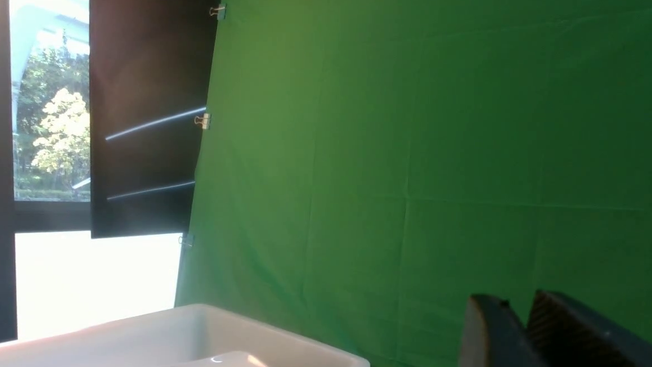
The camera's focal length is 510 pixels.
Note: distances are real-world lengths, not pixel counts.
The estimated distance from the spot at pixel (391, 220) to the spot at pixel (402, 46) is 274 millimeters.
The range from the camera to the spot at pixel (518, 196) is 695 millimeters.
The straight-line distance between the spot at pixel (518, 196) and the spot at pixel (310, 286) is 382 millimeters.
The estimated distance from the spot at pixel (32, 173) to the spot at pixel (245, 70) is 562 millimeters.
